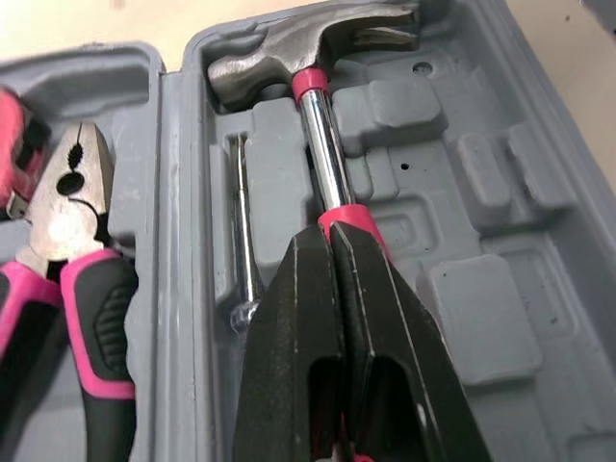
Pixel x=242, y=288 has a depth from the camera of 10.8 cm.
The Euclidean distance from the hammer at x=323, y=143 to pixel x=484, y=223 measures 5.4 cm.
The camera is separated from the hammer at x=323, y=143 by 11.8 cm.
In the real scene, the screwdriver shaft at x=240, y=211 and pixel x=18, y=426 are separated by 8.8 cm, point to point.
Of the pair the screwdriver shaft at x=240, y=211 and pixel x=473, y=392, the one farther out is the screwdriver shaft at x=240, y=211.
